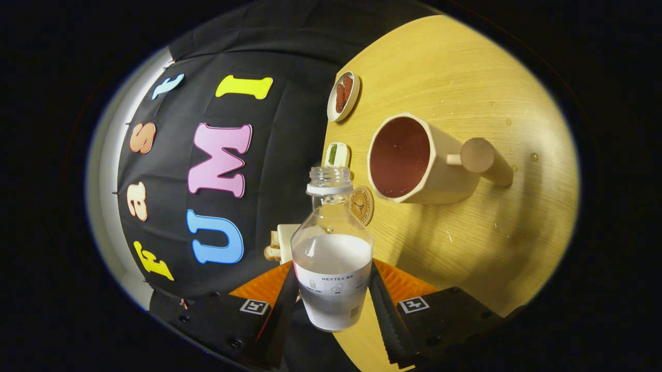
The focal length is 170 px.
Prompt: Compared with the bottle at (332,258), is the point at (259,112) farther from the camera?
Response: Yes

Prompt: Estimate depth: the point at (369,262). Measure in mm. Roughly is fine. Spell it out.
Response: One hundred nine millimetres

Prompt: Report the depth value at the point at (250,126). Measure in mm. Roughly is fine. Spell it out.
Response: Six hundred fourteen millimetres

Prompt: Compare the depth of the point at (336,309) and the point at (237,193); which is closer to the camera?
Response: The point at (336,309)

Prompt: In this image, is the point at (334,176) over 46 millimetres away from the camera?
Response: Yes

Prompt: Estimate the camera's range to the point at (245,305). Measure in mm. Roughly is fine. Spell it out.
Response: Sixty-one millimetres

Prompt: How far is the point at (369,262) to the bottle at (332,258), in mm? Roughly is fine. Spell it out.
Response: Thirty millimetres

